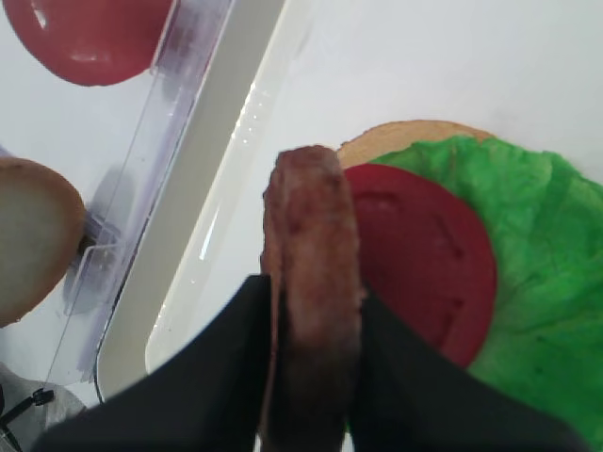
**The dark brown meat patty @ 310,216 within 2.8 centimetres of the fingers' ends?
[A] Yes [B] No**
[B] No

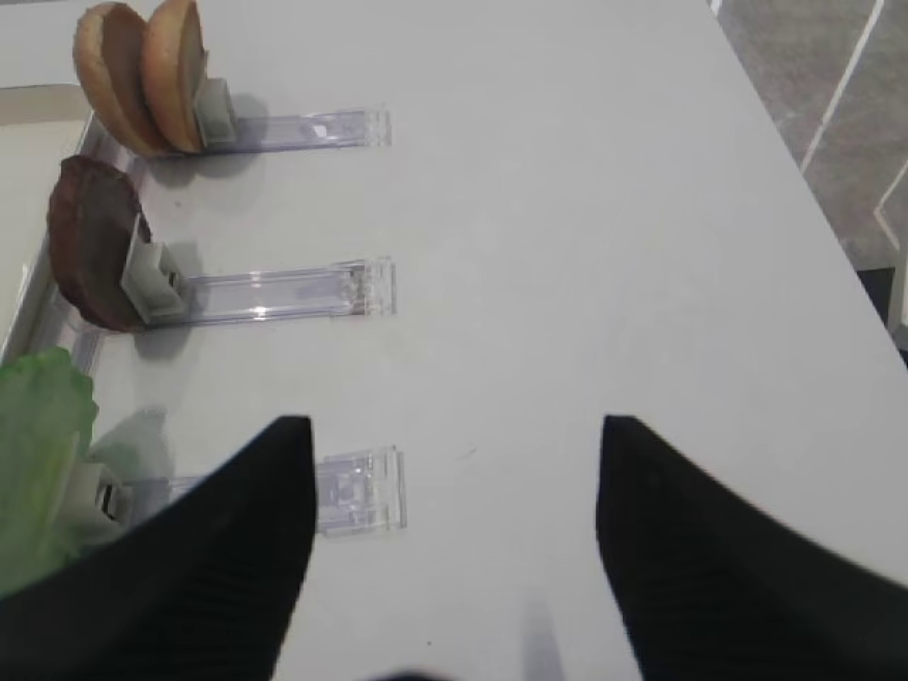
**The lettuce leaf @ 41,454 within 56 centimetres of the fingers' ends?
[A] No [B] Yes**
[B] Yes

